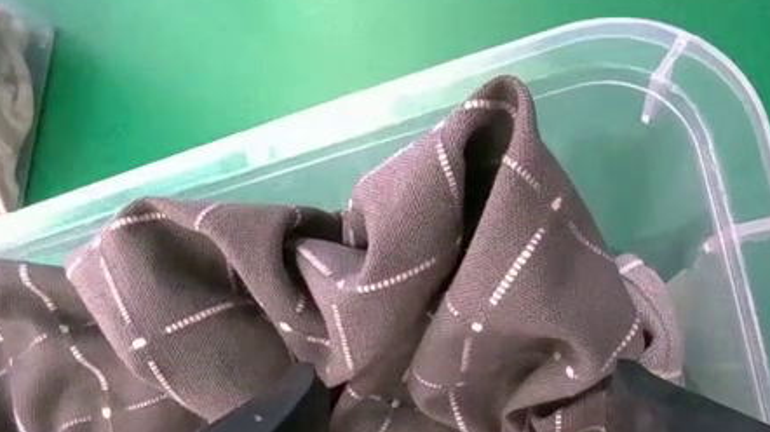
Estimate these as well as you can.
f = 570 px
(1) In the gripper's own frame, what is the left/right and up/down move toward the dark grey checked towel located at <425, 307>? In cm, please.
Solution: For a straight-on approach to the dark grey checked towel located at <425, 307>, shift the end effector 0.7 cm to the left and 0.5 cm up.
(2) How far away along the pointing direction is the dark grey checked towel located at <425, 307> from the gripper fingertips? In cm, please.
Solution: Projected onto the approach axis, the distance from the fingertips to the dark grey checked towel located at <425, 307> comes to 3.3 cm.
